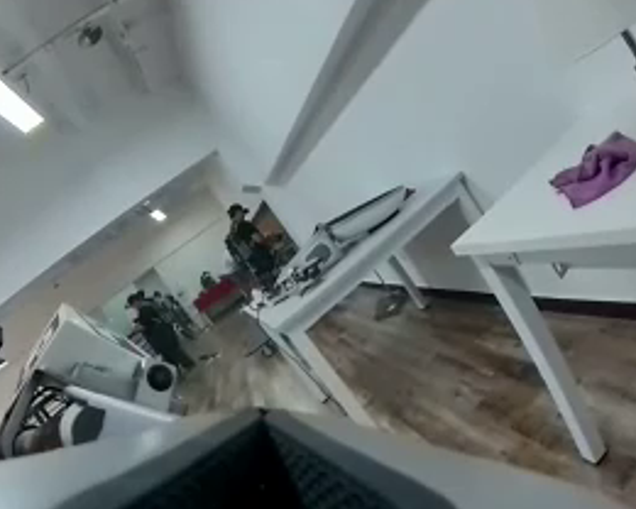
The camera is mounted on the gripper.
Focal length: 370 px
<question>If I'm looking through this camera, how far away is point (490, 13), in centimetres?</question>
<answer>89.4</answer>
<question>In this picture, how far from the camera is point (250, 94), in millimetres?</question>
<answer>2339</answer>
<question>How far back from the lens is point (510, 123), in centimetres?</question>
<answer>111.1</answer>
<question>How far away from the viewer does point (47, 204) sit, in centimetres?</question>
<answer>311.7</answer>
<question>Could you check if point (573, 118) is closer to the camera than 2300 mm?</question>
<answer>Yep</answer>
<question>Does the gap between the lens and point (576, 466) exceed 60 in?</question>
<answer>Nope</answer>
